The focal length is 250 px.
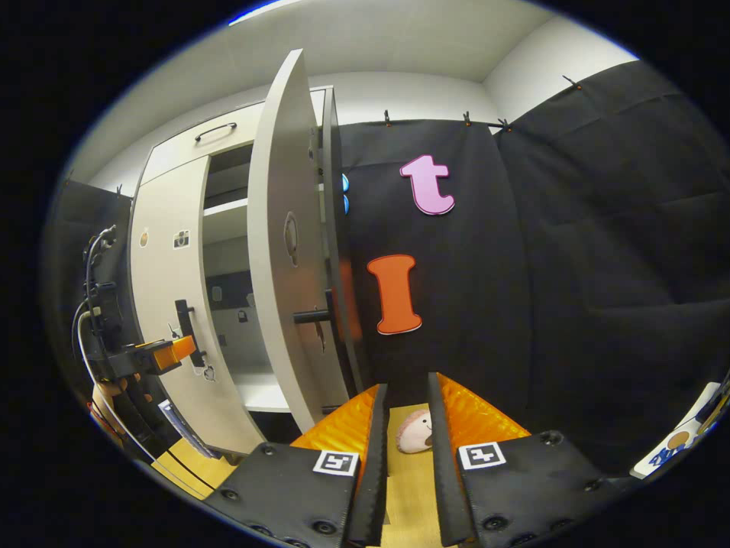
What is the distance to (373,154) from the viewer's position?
0.748 m

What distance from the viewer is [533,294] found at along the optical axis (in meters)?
0.764

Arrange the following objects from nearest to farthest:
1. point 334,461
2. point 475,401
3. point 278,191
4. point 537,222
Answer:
point 334,461
point 475,401
point 278,191
point 537,222

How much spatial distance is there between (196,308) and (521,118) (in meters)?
1.212

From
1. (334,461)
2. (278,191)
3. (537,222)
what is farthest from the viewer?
(537,222)

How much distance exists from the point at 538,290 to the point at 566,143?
24.94 inches

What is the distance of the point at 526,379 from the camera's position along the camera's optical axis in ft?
2.514

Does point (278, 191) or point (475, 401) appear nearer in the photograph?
point (475, 401)

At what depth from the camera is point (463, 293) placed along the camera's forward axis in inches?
29.87

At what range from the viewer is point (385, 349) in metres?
0.732

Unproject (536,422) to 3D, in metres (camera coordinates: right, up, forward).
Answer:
(0.716, -0.743, 0.677)

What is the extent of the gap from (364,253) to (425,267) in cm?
19.8

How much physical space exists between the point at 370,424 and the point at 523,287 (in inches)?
35.63

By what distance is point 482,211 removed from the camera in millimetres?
777

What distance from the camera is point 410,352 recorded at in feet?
2.418

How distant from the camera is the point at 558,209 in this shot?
2.027ft

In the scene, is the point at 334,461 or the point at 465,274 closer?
the point at 334,461

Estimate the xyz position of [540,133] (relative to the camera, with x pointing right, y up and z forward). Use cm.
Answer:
(62.8, 62.1, 59.6)

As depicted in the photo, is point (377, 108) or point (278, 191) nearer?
point (278, 191)

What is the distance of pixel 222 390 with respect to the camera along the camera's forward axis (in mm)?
266

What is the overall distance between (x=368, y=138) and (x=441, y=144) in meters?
0.279

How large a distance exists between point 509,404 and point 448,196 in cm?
98.7

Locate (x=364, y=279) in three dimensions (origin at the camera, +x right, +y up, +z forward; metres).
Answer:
(-0.001, -0.018, 0.735)
